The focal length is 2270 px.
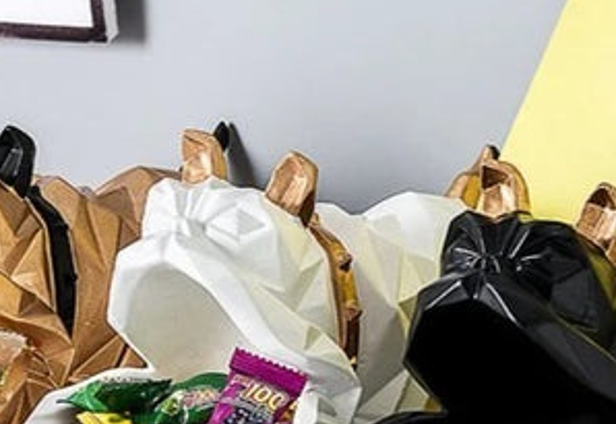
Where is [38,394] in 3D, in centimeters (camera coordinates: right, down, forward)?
(-13, 9, 106)

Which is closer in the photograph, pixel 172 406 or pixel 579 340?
pixel 579 340

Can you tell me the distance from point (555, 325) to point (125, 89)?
0.47 m

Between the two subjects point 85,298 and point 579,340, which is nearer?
point 579,340

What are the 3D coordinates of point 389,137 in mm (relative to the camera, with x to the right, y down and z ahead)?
(43, -39, 1193)

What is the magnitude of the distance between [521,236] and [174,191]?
0.21 m

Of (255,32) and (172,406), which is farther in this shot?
(255,32)

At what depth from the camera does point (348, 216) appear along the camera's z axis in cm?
109

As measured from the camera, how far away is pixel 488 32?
115 cm

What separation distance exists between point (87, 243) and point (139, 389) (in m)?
0.09

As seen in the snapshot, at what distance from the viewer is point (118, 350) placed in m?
1.09

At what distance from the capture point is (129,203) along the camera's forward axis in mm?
1129

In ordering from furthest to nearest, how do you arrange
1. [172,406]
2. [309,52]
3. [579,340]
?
[309,52]
[172,406]
[579,340]

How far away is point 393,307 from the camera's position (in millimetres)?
1045

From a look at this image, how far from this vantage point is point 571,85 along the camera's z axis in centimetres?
112

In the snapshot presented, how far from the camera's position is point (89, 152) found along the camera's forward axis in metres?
1.29

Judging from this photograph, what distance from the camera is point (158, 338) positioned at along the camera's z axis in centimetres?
104

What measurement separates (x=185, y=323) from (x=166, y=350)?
16 mm

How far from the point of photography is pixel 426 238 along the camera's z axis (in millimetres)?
1078

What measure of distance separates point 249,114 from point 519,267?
40 centimetres

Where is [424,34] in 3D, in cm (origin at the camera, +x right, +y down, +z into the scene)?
(6, -9, 117)

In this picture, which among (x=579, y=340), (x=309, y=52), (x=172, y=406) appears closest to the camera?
(x=579, y=340)

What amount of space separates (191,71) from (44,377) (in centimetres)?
24
